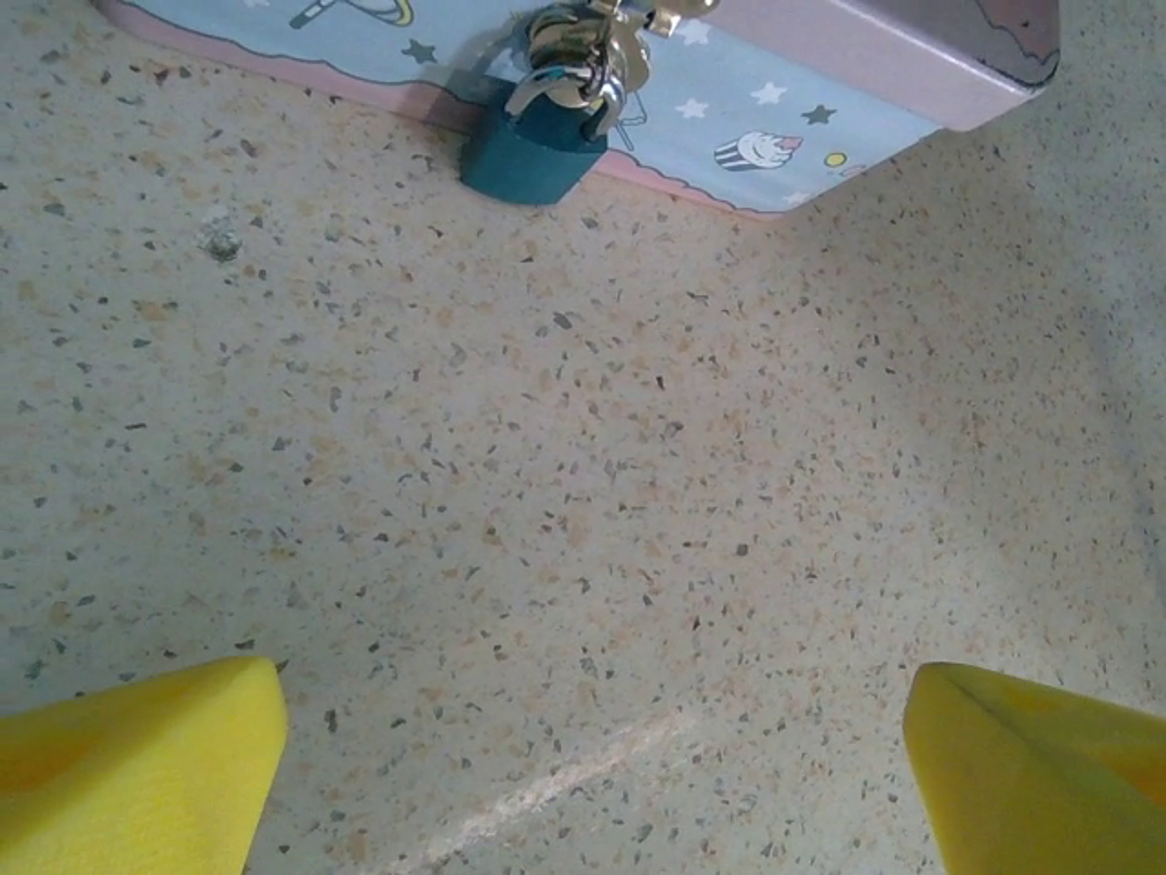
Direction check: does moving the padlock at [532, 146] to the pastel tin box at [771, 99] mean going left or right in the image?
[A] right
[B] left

[A]

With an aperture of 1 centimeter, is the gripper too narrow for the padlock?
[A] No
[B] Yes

[B]

